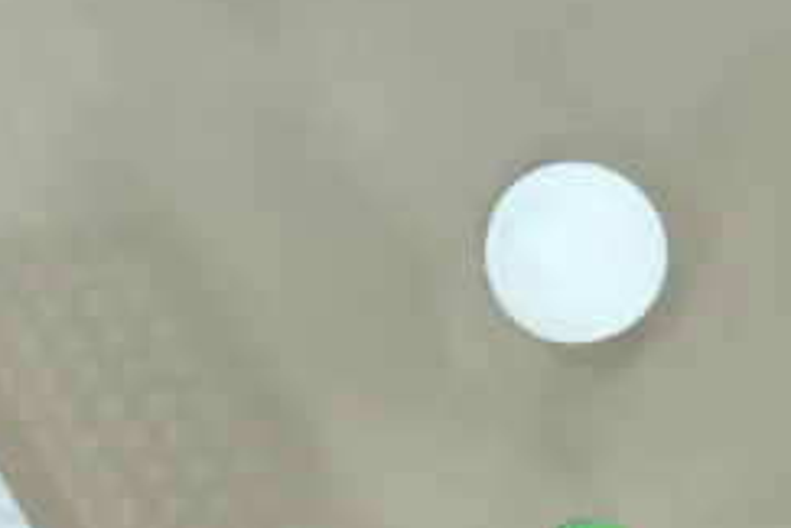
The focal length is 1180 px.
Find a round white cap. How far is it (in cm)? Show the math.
Pixel: (577, 246)
Edges: (486, 252), (665, 252)
Apparent size = 665 - 486 = 179 px
True size ≈ 5.4 cm
Distance = focal length × true size / apparent size = 1180 × 5.4 / 179 = 35.6 cm
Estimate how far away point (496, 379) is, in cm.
34.0
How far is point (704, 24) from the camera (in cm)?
35.4
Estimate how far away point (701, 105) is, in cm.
34.9
